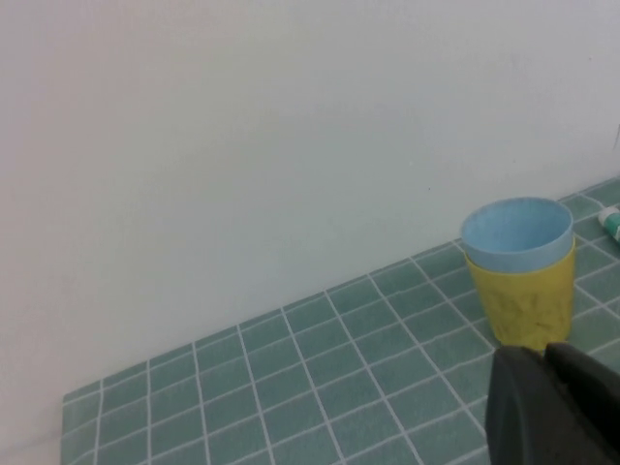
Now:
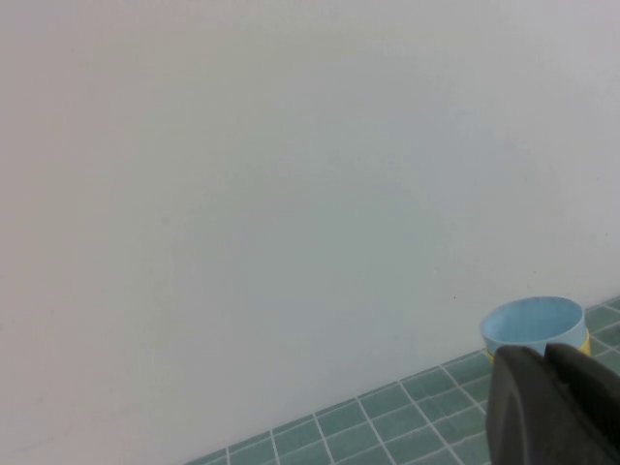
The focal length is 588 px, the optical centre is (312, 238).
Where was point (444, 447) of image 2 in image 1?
[415, 345]
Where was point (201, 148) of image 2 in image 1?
[147, 20]
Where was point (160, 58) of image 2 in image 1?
out of view
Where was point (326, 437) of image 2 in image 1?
[295, 333]
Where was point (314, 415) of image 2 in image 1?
[282, 309]
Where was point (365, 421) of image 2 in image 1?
[335, 317]
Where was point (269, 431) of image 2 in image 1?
[236, 326]
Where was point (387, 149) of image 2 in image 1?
[365, 23]
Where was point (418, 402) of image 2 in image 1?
[389, 297]
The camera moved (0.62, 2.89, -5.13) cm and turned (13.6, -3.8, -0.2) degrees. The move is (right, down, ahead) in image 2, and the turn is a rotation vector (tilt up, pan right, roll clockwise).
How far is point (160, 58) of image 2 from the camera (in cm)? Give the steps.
Same point in image 1: out of view, so can't triangulate
Depth ≈ 54.0 cm
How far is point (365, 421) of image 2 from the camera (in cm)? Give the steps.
Same point in image 1: (335, 317)
Lens distortion: small
With the camera's turn undone = (335, 317) rotated by (-13.6, 3.8, 0.2) degrees = (377, 468)
Parallax in y = 468 - 421 = 47 px
Pixels from centre = 468 - 238 = 230 px
Depth = (focal length * move down - pixels from centre * move ahead) / parallax = (588 * 2.89 - 230 * (-5.13)) / 47 = (1699.32 - (-1179.9)) / 47 = 2879.22 / 47 = 61.3 cm
